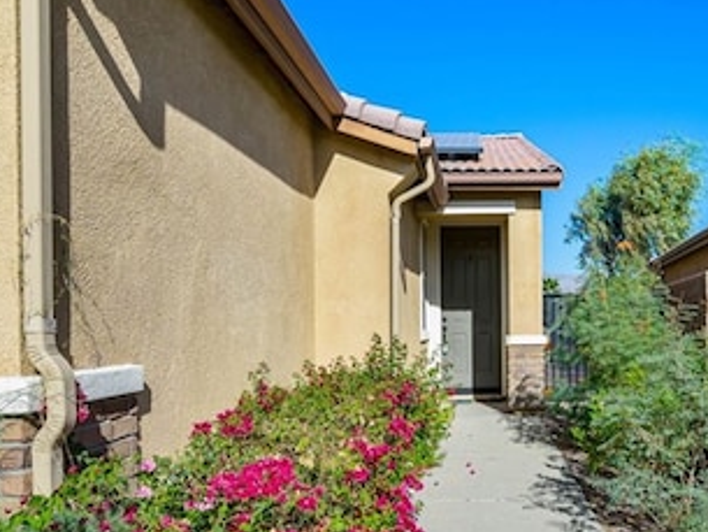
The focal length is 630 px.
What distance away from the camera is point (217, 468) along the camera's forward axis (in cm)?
372

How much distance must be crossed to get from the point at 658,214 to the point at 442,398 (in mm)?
22331

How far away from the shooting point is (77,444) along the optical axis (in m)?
3.52

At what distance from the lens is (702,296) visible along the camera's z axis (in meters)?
7.47

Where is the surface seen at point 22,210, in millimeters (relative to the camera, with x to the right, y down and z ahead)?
(-1457, -227, 3403)

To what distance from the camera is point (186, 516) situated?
2.86 meters

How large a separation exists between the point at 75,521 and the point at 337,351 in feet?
16.5

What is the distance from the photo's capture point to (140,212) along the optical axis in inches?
172

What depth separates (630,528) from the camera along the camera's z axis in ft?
14.7

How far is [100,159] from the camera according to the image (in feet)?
13.1

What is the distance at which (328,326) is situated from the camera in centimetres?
773

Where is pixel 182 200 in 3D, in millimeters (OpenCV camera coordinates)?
(-1119, -420, 4888)

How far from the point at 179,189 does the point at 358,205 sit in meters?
3.31

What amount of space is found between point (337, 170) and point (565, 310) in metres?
3.24

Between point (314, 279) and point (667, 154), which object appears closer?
point (314, 279)

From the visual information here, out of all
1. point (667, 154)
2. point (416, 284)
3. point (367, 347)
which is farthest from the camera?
point (667, 154)

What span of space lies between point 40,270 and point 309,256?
445cm

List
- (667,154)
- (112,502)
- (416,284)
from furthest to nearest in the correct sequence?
(667,154) > (416,284) > (112,502)

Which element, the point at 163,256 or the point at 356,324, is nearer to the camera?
the point at 163,256

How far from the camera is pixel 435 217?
35.1 ft

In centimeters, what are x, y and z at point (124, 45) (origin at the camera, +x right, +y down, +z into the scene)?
(-126, -126, 429)

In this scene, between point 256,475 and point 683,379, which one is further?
point 683,379

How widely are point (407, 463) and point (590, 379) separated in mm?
2937
